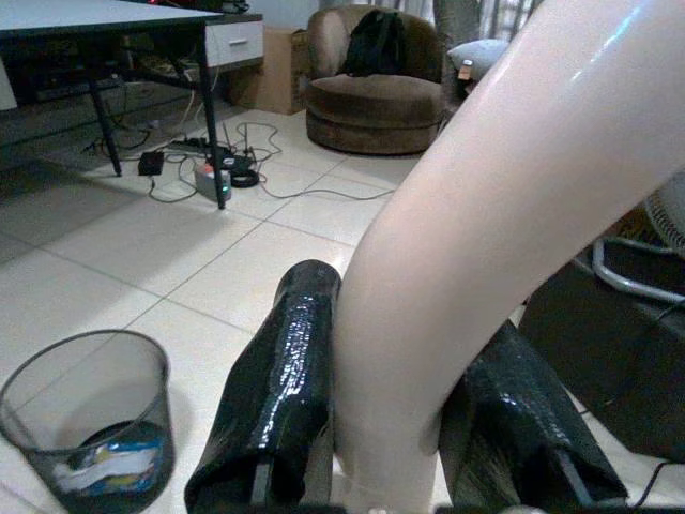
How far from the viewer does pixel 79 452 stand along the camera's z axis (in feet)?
2.012

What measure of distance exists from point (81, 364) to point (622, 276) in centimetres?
101.7

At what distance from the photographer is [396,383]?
0.063 metres

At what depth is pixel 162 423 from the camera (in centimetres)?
70.5

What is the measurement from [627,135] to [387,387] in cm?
5.9

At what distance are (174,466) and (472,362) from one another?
897 millimetres

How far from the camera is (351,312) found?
0.065 meters

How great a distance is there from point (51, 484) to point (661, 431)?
1.077 m

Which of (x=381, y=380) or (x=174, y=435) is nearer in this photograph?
(x=381, y=380)

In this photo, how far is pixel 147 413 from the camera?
25.41 inches

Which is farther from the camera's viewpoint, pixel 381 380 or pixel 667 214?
pixel 667 214

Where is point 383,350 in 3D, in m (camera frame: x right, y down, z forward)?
(0.006, 0.014, 0.061)

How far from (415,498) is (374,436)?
27 mm

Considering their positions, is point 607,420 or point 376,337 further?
point 607,420

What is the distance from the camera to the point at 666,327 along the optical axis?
2.570 ft

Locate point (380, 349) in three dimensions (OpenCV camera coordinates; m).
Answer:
(0.005, 0.014, 0.062)

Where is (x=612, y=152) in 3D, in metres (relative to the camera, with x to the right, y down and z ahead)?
(0.048, -0.018, 0.077)

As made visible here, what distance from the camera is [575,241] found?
3.04 inches

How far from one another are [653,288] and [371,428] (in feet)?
3.102

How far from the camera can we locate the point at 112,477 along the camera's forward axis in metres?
0.675

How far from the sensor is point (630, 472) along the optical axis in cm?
85.2
